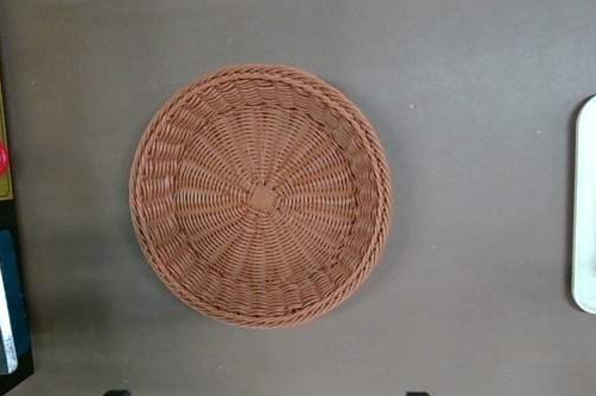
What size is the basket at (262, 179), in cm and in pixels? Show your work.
Physical size ≈ 29.0 cm
Edges: (260, 65), (260, 327)
Size in the image = 327 − 65 = 262 px
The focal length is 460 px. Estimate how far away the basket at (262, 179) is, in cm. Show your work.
Depth = focal length × physical size ÷ size in the image = 460 × 29.0 ÷ 262 = 50.9 cm
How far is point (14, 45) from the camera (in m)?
0.54
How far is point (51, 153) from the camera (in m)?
0.56
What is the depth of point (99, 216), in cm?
57.8
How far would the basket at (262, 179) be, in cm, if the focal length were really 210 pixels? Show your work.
Depth = focal length × physical size ÷ size in the image = 210 × 29.0 ÷ 262 = 23.2 cm
